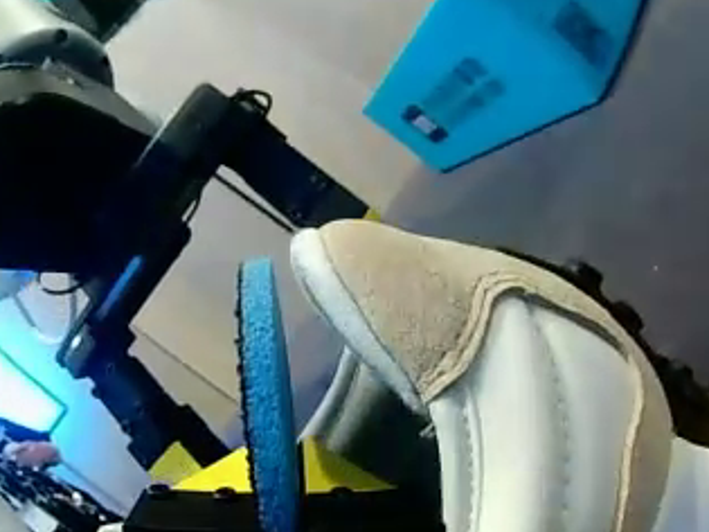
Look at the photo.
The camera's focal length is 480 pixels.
The spot at <304, 373> is farther from the camera than the spot at <43, 80> by 0.49 m.
From the spot at <88, 12> to the spot at <21, 98> it is 6.09 m.
By my estimate, the spot at <300, 100> is 1.68 m from the camera.
Looking through the camera, the spot at <151, 327> is about 1.82 m away.
The spot at <304, 373> and the spot at <300, 100> are 1.32 m apart.
